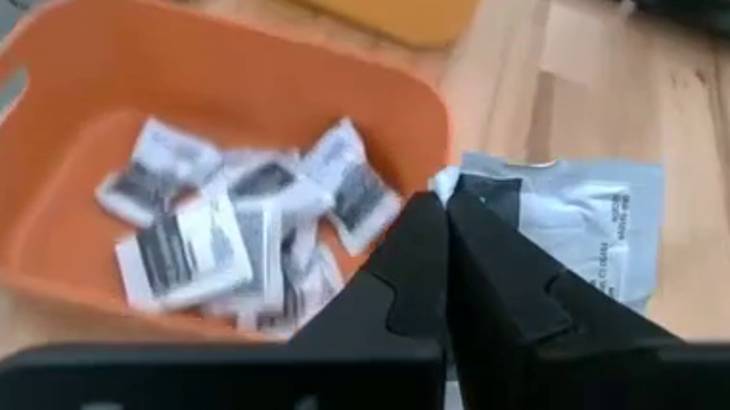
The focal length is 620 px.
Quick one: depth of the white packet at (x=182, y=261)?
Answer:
About 28 centimeters
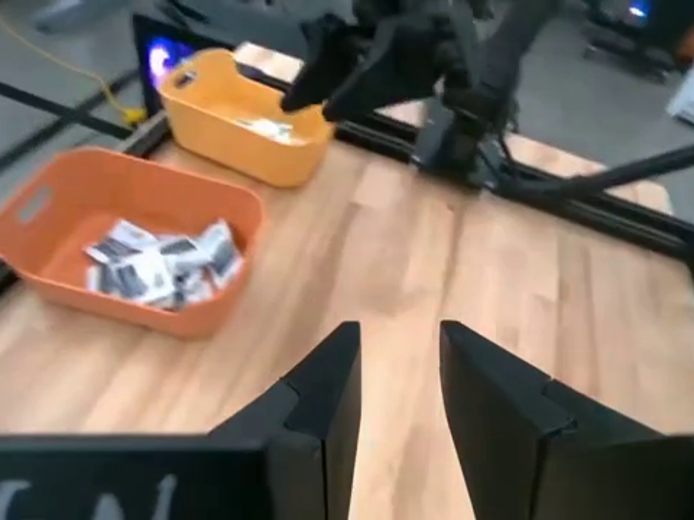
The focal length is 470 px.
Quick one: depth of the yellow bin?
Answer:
About 64 centimeters
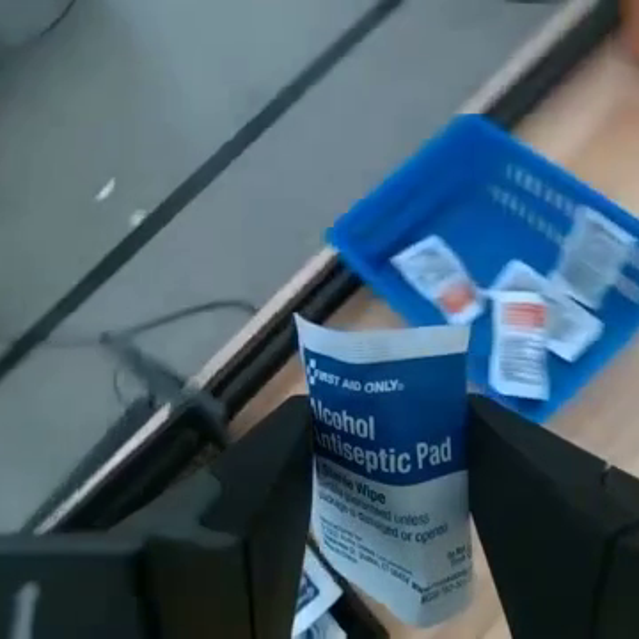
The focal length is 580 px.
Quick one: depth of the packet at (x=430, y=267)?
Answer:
About 35 centimeters
